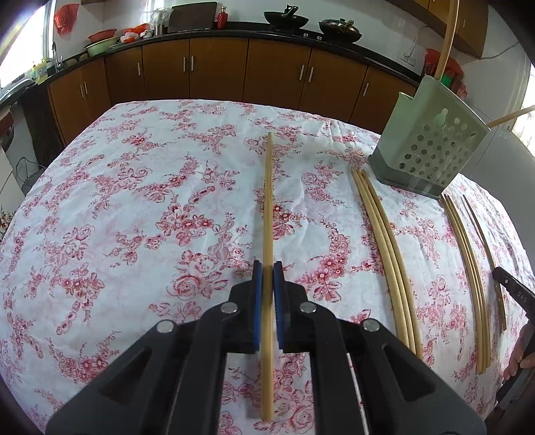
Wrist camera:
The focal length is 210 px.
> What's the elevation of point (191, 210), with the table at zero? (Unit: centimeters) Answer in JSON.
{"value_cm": 0}
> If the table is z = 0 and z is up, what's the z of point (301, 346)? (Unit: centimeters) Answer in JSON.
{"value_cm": 5}
